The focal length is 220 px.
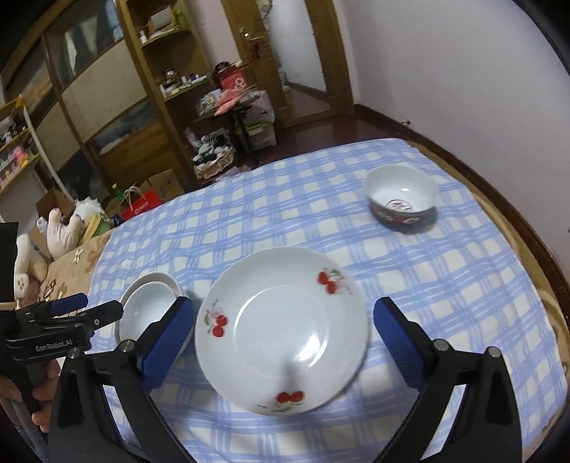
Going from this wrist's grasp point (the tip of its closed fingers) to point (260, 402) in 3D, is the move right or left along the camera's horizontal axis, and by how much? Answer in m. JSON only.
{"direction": "left", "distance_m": 0.025}

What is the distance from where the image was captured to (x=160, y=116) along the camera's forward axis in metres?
1.065

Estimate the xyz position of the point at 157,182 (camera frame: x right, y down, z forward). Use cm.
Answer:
(-79.9, -33.6, 118.8)

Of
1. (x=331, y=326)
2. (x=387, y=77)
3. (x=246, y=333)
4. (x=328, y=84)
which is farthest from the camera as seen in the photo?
(x=328, y=84)

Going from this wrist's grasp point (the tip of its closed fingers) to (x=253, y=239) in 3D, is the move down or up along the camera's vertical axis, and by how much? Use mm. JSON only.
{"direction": "up", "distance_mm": 31}

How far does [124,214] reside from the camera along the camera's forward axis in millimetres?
973

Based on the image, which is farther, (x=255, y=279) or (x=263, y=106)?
(x=263, y=106)

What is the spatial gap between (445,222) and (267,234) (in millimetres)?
285

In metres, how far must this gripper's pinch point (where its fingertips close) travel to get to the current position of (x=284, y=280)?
0.132

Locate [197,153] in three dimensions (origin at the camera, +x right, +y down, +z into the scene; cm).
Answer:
(-60.3, -57.7, 137.5)

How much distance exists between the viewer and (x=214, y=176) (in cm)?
130.8

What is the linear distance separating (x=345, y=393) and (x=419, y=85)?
1.551 m

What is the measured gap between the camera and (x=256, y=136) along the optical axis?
5.019 feet

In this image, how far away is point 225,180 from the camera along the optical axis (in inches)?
20.10

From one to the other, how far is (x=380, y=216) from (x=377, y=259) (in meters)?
0.065

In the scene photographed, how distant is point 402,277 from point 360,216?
0.393ft

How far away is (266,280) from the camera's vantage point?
265 millimetres

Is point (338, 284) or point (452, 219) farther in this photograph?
point (452, 219)

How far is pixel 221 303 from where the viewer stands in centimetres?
25.5

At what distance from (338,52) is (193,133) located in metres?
1.467

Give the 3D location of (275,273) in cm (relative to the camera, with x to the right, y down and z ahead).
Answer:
(-1.1, 4.6, 26.3)

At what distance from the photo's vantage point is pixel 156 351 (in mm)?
67

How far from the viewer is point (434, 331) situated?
0.180 meters

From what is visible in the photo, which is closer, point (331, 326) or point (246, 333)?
point (331, 326)

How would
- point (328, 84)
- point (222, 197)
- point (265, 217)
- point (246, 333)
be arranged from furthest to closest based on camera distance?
point (328, 84) > point (222, 197) > point (265, 217) > point (246, 333)

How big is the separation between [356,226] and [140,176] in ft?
5.329

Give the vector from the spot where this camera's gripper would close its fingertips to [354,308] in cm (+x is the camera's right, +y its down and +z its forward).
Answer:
(6.8, 3.5, 7.1)
